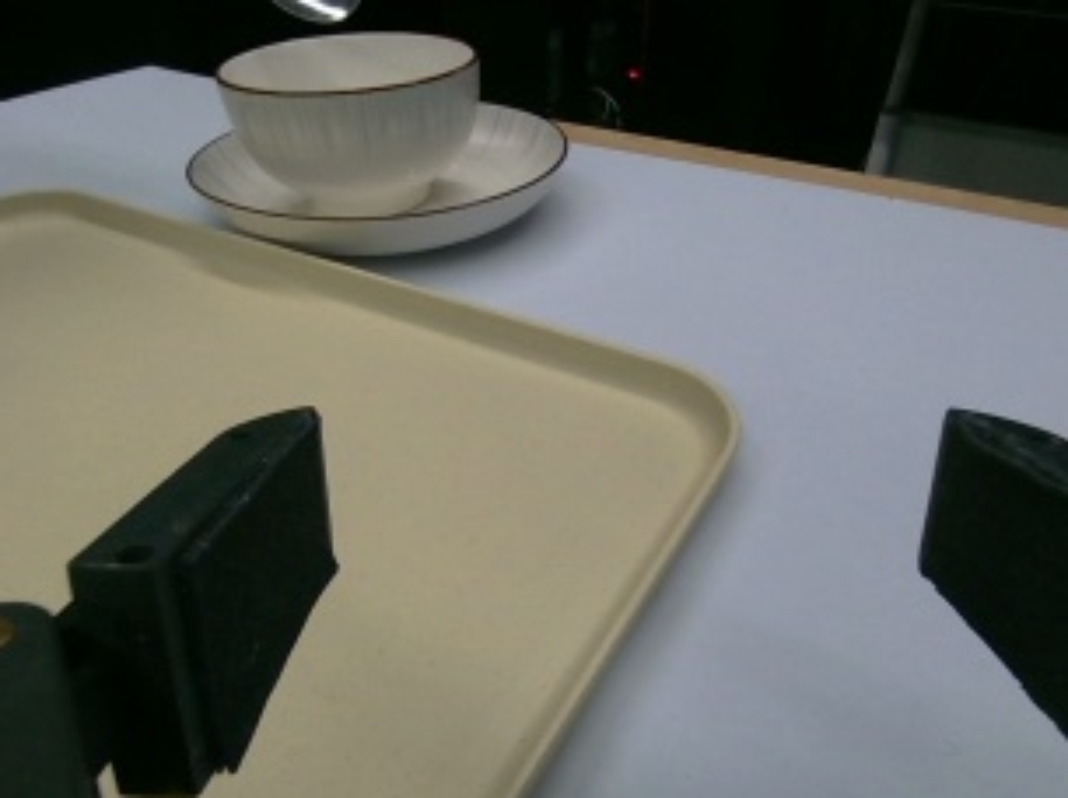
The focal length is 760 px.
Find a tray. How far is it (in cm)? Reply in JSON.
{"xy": [57, 330], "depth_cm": 28.4}
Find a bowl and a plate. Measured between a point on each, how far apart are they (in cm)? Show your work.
Bowl: pixel (351, 106), depth ~ 29.4 cm
Plate: pixel (484, 204), depth ~ 30.8 cm
Difference in the image plane ~ 6.1 cm
Depth difference = 30.8 - 29.4 = 1.4 cm
Total distance = sqrt(difference in the image plane**2 + depth difference**2) = sqrt(6.1**2 + 1.4**2) = 6.3 cm
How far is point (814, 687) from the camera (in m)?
0.167
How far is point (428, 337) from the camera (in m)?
0.276
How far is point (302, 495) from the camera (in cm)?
8.8
